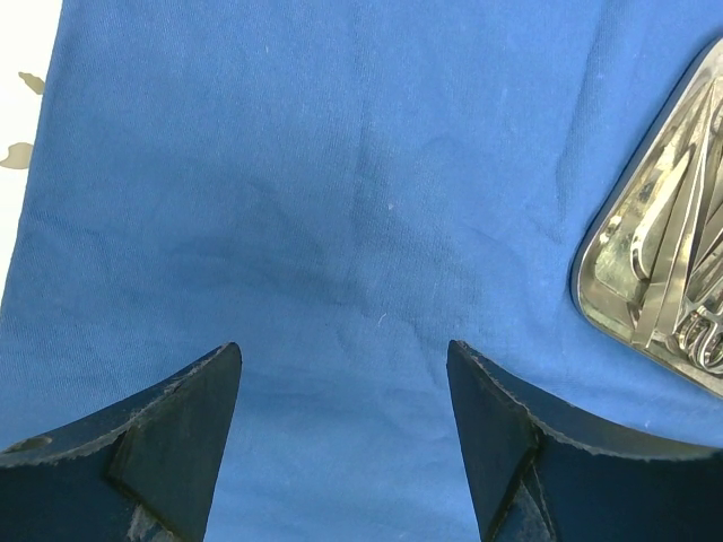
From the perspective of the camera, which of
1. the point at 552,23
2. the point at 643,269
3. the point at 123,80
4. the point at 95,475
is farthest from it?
the point at 643,269

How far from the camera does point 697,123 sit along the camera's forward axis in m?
0.223

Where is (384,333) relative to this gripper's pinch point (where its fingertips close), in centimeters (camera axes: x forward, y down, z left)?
(5.7, 0.3, -1.5)

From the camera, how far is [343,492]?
221 millimetres

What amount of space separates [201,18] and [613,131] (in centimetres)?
18.7

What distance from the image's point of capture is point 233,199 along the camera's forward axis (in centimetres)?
17.2

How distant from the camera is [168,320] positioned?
178 mm

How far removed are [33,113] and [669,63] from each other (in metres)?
0.269

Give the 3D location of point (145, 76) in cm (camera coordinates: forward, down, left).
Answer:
(15.4, -7.0, 7.9)

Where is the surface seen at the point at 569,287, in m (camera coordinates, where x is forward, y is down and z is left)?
(0.227, 0.007, -0.104)

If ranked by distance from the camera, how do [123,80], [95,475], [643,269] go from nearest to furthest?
[95,475]
[123,80]
[643,269]

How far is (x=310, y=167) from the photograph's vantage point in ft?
0.581

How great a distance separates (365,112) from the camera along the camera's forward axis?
177 millimetres

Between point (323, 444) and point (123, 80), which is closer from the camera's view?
point (123, 80)

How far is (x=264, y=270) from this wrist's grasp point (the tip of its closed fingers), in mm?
56

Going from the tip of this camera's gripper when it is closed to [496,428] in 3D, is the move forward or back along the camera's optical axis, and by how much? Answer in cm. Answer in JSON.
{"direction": "back", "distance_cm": 5.1}

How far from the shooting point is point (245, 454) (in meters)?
0.201

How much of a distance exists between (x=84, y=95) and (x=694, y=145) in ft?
0.915

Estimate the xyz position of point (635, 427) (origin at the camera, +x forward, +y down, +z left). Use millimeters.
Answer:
(270, 95, -165)

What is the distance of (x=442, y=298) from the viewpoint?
20.8cm

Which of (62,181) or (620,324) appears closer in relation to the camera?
(62,181)

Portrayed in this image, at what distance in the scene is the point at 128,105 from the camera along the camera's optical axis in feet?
0.509

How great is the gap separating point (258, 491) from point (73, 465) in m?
0.166

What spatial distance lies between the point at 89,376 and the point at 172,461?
0.108 m

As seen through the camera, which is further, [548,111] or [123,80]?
[548,111]

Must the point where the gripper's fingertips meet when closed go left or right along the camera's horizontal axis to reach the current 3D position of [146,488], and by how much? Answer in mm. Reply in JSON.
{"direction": "left", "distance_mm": 34}
